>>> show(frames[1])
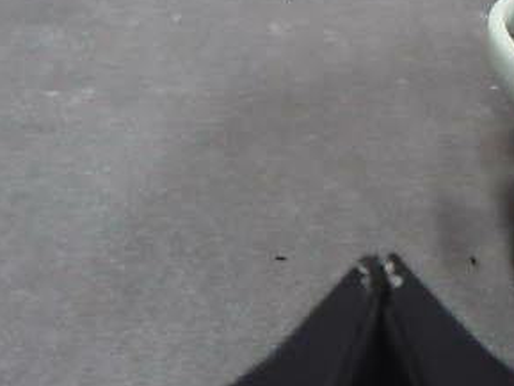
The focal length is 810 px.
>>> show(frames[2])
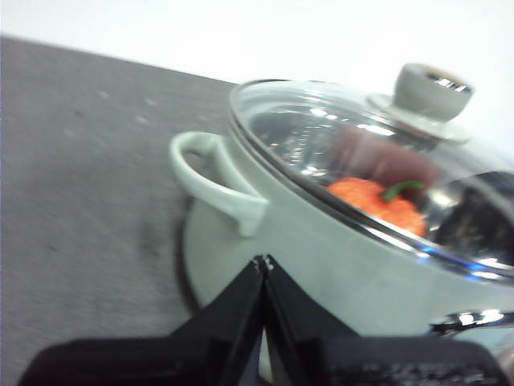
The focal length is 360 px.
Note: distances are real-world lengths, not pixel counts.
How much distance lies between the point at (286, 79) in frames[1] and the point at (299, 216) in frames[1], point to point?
0.111 m
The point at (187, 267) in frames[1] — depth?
0.311 m
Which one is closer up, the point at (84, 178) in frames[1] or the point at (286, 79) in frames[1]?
the point at (84, 178) in frames[1]
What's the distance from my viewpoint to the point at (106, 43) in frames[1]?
0.454 m
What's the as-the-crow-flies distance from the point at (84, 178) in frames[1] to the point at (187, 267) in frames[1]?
0.075 m
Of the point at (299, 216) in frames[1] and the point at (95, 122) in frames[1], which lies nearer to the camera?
the point at (299, 216) in frames[1]
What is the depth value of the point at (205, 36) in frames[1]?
0.457 m
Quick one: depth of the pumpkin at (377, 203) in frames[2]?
0.278 m
